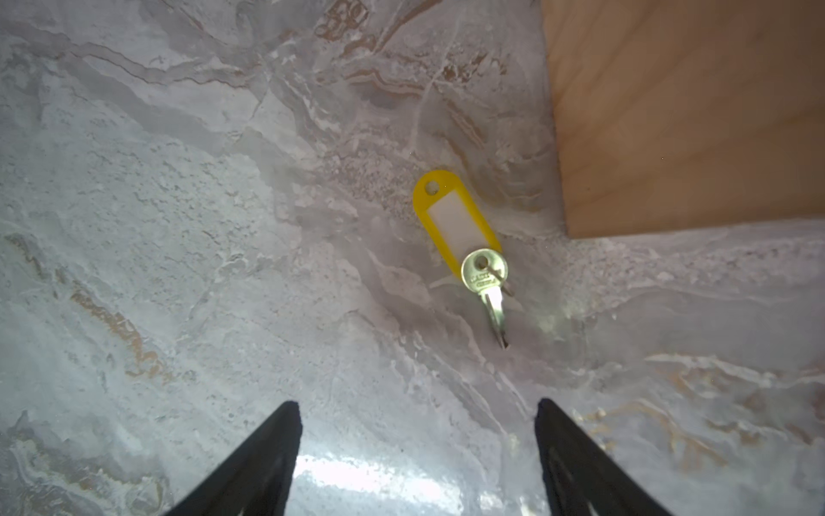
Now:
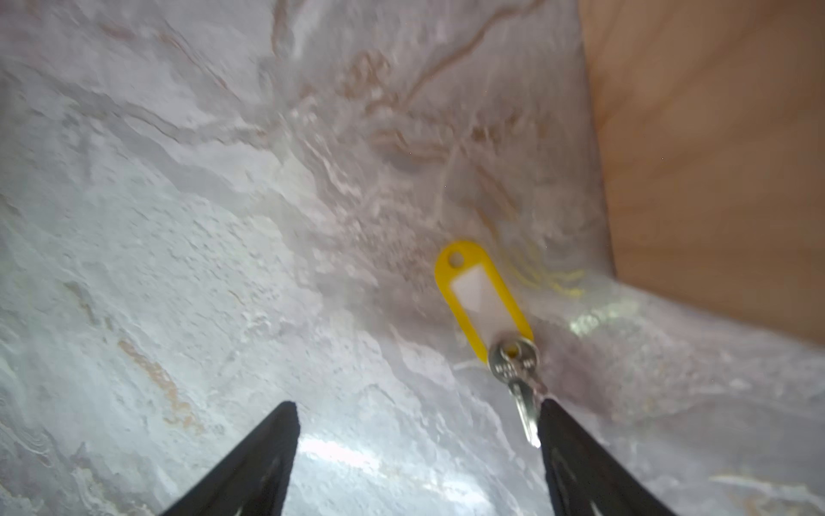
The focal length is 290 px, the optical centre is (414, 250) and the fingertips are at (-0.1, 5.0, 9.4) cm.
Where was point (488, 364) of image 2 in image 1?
[462, 278]
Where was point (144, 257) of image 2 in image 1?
[105, 203]
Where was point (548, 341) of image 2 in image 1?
[513, 254]
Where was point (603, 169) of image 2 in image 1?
[554, 101]
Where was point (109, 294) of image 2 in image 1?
[62, 244]
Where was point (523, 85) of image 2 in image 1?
[487, 30]
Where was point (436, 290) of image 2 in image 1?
[412, 215]
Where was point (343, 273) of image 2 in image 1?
[323, 206]
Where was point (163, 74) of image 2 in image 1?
[131, 14]
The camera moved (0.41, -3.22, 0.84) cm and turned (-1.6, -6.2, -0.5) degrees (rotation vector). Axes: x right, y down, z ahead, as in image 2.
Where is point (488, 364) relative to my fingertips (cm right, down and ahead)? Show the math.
Match in image 1: (462, 278)
Lens distortion: small
Without the rotation = (462, 278) rotated by (1.6, 6.2, 0.5) degrees = (495, 271)
Disparity in y = 271 - 364 = -93 px
Pixels from centre = 271 - 250 = 21 px
Depth = (focal length * move down - pixels from centre * move ahead) / disparity = (290 * (-3.22) - 21 * 0.84) / (-93) = (-933.8 - 17.64) / (-93) = -951.44 / (-93) = 10.2 cm
Right of the camera ~ 2.6 cm
Down from the camera ~ 3.7 cm
Offset = (right, down, depth) - fingertips = (2.6, 3.7, 10.2) - (-0.1, 5.0, 9.4) = (2.7, -1.3, 0.8) cm
Would the fingertips close on that exact spot? maybe
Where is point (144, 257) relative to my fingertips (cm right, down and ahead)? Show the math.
Match in image 1: (105, 203)
Lens distortion: small
Without the rotation = (105, 203) rotated by (1.6, 6.2, 0.5) degrees = (164, 197)
Disparity in y = 197 - 257 = -60 px
Pixels from centre = 197 - 250 = -53 px
Depth = (focal length * move down - pixels from centre * move ahead) / disparity = (290 * (-3.22) - (-53) * 0.84) / (-60) = (-933.8 - (-44.52)) / (-60) = -889.28 / (-60) = 14.8 cm
Right of the camera = (x - centre x) * depth / focal length = (144 - 414) * 14.8 / 290 = -13.8 cm
Down from the camera = (y - centre y) * depth / focal length = (257 - 250) * 14.8 / 290 = 0.4 cm
Offset = (right, down, depth) - fingertips = (-13.8, 0.4, 14.8) - (-0.1, 5.0, 9.4) = (-13.7, -4.6, 5.4) cm
Would the fingertips close on that exact spot? no
